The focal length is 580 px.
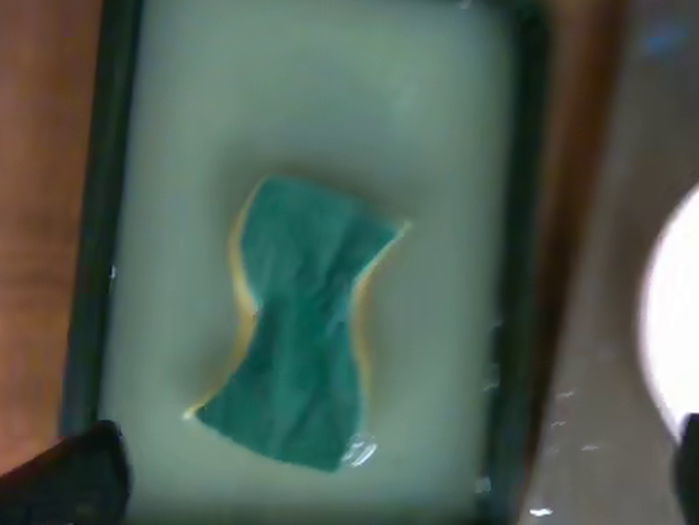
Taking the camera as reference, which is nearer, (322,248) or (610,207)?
(322,248)

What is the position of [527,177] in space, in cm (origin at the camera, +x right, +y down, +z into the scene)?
(8.8, -4.2, 27.9)

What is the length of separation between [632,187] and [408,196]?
0.124 metres

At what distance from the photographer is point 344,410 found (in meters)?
0.254

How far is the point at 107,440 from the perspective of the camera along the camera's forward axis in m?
0.095

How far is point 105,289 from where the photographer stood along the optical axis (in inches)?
10.23

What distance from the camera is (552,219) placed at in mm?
290

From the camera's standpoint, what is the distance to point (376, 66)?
0.276 m

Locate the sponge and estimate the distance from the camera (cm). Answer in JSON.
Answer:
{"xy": [301, 319], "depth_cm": 25.1}

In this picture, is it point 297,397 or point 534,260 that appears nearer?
point 297,397

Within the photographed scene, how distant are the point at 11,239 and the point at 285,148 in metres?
0.126

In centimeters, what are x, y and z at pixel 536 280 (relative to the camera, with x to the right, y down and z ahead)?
(9.6, 0.9, 28.9)

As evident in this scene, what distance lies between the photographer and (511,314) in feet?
0.917

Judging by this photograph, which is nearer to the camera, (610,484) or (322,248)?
(322,248)

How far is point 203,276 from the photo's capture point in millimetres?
268

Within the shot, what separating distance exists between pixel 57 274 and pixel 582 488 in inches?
10.83

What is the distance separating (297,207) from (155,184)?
68 millimetres

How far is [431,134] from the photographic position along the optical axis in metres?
0.278
